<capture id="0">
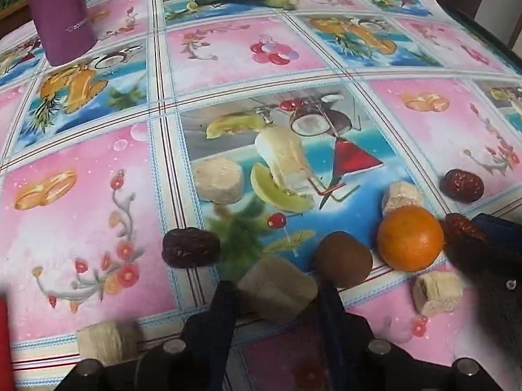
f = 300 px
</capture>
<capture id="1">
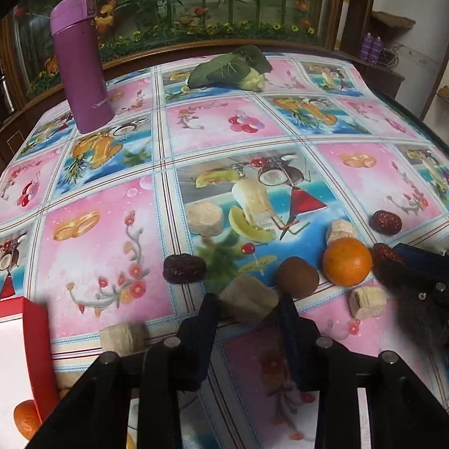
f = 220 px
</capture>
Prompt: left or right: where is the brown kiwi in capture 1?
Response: right

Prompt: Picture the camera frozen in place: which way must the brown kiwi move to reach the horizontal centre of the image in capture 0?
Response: left

